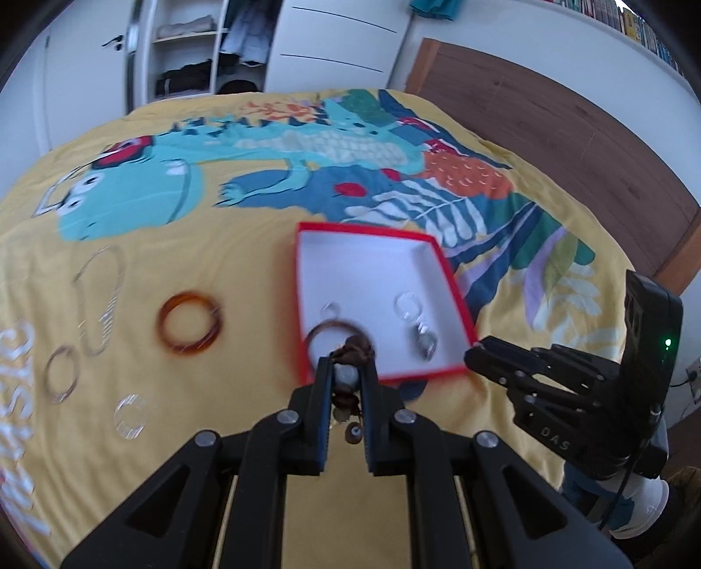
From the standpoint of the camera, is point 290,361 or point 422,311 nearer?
point 290,361

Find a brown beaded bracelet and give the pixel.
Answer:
(353, 348)

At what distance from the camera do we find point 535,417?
108 mm

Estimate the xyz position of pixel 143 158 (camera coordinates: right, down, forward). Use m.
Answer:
(-0.458, -0.309, 0.418)

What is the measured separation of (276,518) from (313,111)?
0.99 meters

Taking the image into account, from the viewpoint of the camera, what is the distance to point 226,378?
233 millimetres

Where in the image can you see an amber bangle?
(191, 322)

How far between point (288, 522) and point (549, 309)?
19.79 inches

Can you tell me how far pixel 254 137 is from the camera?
1.818ft

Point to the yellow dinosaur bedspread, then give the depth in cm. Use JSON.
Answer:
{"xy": [246, 210], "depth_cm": 37.7}

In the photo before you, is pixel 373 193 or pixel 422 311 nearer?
pixel 422 311

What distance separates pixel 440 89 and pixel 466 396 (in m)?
1.35

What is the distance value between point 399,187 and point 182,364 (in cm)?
51.1

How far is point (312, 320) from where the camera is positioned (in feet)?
0.96

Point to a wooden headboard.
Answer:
(570,145)

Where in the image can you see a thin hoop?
(61, 377)

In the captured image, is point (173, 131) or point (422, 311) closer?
point (422, 311)

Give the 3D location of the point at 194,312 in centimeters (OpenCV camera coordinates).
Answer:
(-16.9, 1.9, 26.4)

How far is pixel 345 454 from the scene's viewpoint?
214 millimetres

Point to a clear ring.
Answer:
(134,414)

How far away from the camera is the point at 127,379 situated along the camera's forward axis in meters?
0.20

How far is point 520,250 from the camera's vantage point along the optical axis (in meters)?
0.47

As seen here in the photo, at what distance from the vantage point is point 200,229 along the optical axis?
0.33 meters
